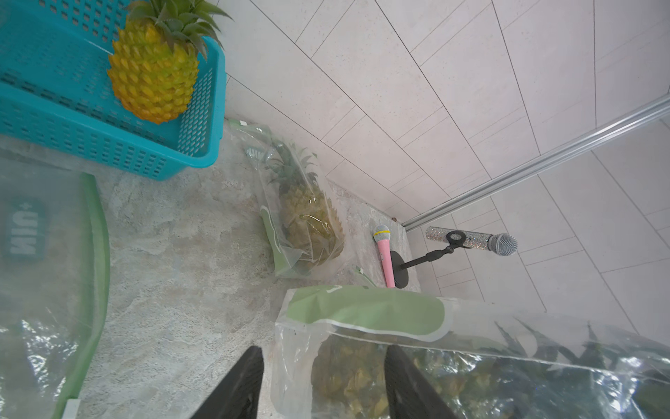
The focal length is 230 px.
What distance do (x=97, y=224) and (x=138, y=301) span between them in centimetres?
9.6

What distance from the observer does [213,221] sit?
36.9 centimetres

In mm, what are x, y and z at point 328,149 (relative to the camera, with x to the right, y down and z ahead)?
(7, -173, 618)

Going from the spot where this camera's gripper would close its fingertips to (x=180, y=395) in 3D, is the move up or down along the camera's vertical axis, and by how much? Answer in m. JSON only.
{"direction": "down", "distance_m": 0.136}

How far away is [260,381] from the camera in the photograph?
0.296 feet

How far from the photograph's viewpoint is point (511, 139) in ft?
2.086

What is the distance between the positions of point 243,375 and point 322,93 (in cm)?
51.4

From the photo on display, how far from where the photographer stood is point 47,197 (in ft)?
0.815

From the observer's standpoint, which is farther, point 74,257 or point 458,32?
point 458,32

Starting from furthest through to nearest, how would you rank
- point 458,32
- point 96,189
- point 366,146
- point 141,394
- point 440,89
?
1. point 366,146
2. point 440,89
3. point 458,32
4. point 96,189
5. point 141,394

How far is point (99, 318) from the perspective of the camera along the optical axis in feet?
0.796

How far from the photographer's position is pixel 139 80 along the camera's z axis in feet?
1.001

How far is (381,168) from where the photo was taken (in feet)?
2.271

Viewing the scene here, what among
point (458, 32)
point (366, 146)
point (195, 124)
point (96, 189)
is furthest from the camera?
point (366, 146)

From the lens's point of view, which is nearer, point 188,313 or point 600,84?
point 188,313

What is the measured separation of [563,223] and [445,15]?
61.4cm

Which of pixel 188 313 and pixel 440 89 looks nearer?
pixel 188 313

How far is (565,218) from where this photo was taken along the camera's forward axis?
0.643 metres

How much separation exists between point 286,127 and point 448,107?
15.01 inches

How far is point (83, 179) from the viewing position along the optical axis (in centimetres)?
27.5

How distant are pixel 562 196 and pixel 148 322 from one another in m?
0.975

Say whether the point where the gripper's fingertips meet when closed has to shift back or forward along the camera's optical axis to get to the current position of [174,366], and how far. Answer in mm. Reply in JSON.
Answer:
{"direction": "forward", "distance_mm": 175}

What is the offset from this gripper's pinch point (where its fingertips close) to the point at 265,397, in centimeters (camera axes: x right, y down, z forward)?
(-8.4, 18.1, 23.0)

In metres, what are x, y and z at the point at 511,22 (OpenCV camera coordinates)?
(0.324, -0.322, 0.409)

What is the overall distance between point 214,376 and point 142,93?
36.0cm

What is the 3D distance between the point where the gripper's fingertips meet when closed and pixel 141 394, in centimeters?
27.0

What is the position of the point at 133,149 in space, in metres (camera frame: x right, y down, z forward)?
(-0.215, -0.074, 0.262)
